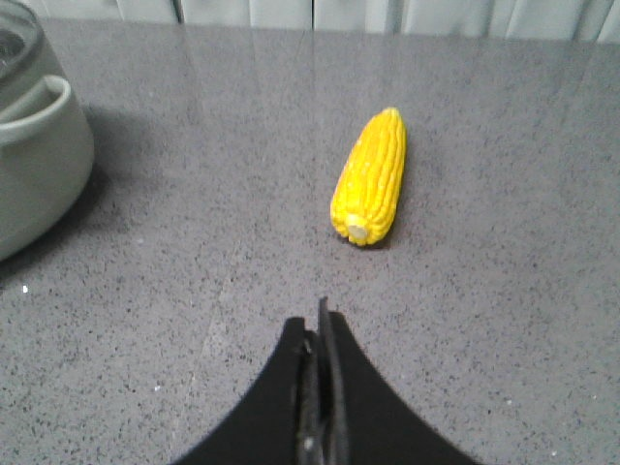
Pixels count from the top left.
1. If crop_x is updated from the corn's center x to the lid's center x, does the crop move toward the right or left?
left
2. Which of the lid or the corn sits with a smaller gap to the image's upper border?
the lid
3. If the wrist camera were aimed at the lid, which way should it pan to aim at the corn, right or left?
right
